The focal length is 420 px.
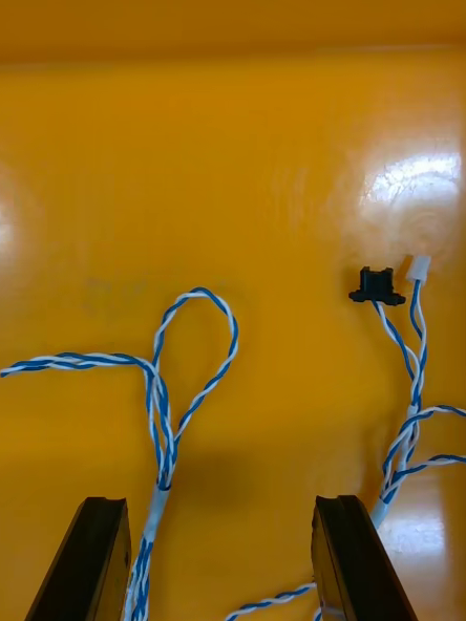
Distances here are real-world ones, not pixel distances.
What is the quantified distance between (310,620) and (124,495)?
8.0cm

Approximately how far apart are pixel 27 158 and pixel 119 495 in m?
0.105

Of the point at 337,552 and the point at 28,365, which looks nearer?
the point at 337,552

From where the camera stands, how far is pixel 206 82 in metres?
0.115

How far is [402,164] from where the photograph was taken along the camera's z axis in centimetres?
12.3

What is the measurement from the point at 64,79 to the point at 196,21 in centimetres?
3.9

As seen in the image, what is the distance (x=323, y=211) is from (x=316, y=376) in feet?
0.166

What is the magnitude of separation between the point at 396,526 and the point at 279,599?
4.7 cm

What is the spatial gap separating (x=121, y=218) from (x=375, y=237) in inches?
2.97

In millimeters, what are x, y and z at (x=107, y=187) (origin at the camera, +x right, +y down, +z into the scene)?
(-36, -35, 117)

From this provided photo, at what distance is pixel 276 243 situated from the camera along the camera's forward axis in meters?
0.123

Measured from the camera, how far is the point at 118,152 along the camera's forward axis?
0.115 m

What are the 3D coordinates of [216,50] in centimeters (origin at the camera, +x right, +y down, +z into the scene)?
(-0.4, -7.1, 11.2)

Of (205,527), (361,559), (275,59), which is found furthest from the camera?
(205,527)

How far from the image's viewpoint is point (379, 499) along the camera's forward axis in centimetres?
13.5

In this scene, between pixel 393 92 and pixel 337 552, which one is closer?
pixel 337 552

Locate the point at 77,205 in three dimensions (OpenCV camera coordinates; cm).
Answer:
(-4.4, -3.0, 11.7)

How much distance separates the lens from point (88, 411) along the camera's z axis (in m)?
0.126

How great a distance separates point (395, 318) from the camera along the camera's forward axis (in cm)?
12.8

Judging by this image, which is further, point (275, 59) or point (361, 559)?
point (275, 59)

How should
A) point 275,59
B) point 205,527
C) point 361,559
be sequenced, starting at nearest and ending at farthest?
1. point 361,559
2. point 275,59
3. point 205,527

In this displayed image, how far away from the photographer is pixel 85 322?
122 mm

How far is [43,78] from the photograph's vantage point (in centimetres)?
11.1
